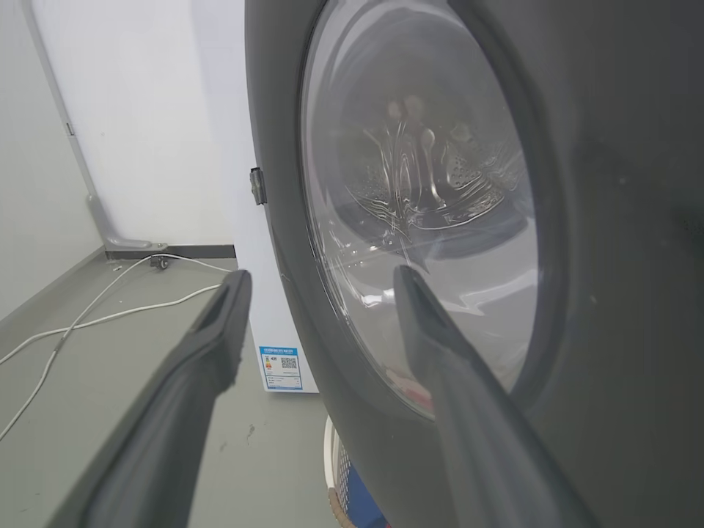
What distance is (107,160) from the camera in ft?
3.516

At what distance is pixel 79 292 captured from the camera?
108.3 cm

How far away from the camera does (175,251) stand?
123.4 cm

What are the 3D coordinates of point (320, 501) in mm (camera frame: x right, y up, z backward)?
(-49, -363, -552)

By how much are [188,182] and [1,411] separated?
72.7cm

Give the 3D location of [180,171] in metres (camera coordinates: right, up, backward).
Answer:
(-0.532, 0.284, -1.086)

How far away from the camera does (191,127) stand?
1013mm

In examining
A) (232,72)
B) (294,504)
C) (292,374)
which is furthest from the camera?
(292,374)

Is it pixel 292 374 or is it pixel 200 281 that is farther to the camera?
pixel 200 281

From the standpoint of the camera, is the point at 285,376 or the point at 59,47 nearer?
the point at 285,376

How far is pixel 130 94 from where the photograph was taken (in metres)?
0.969

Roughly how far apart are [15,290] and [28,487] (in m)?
0.532

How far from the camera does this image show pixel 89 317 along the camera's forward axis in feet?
3.219

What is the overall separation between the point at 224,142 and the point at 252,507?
1.770 feet

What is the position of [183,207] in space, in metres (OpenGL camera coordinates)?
(-0.551, 0.185, -1.149)

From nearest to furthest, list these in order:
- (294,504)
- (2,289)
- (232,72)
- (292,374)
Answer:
1. (232,72)
2. (294,504)
3. (292,374)
4. (2,289)

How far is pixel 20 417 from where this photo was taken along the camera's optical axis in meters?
0.699

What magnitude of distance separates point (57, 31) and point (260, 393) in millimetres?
1085

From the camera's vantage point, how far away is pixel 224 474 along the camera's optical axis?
59.4 centimetres

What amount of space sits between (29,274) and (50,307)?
0.121 m

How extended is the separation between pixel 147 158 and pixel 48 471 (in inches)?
33.05

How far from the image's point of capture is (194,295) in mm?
1052

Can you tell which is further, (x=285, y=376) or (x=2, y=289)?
(x=2, y=289)
